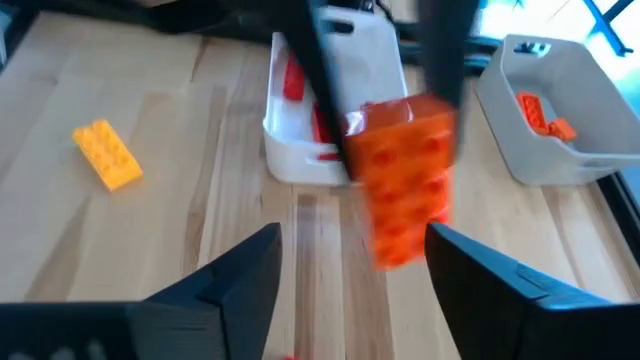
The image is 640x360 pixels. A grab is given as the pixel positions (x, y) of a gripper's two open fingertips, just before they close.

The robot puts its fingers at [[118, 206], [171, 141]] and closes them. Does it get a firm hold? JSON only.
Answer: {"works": false, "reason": "slips"}

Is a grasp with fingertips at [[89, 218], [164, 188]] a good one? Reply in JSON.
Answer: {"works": false, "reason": "misses"}

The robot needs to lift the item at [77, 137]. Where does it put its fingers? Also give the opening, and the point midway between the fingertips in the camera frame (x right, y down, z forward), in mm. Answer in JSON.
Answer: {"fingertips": [[80, 172], [137, 145]], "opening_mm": 54, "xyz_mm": [-206, -22, 308]}

